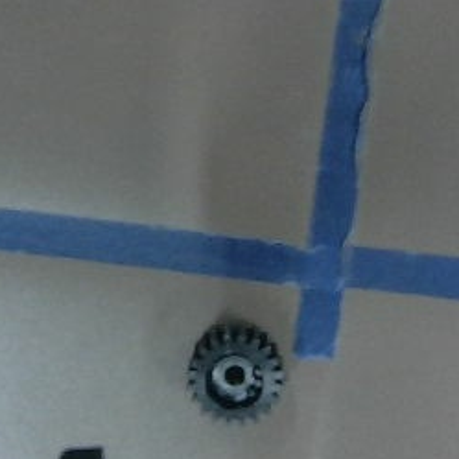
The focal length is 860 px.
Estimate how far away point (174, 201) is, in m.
0.198
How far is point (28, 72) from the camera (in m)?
0.195
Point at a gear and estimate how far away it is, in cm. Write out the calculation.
Position in the image: (236, 367)
Opposite edges: (235, 321), (235, 419)
Size in the image = 419 - 321 = 98 px
Real size ~ 2.3 cm
Distance = focal length * real size / size in the image = 860 * 2.3 / 98 = 20.2 cm
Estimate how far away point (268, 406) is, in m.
0.202
